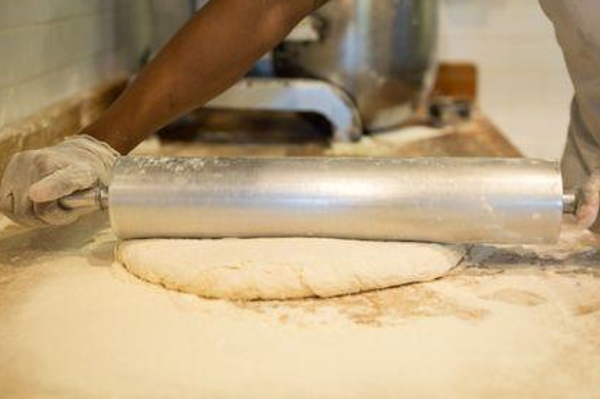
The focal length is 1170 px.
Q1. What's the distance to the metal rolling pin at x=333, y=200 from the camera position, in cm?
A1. 99.3 centimeters

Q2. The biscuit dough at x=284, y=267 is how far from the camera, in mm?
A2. 959 millimeters

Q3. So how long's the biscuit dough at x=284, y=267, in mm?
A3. 281 millimeters

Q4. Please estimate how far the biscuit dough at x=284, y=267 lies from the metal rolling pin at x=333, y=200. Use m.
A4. 0.075 meters

